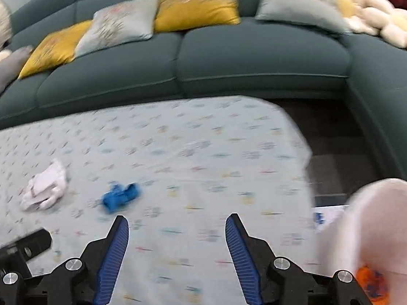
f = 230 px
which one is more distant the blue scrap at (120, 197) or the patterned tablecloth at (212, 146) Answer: The farther one is the patterned tablecloth.
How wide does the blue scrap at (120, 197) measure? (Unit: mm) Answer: The blue scrap at (120, 197): about 35 mm.
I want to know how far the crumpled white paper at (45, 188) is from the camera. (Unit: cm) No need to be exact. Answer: That's 32 cm.
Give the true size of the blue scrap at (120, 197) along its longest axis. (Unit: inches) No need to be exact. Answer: Around 2 in, longest side.
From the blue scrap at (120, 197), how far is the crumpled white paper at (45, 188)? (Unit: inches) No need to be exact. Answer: About 6 in, straight-line.
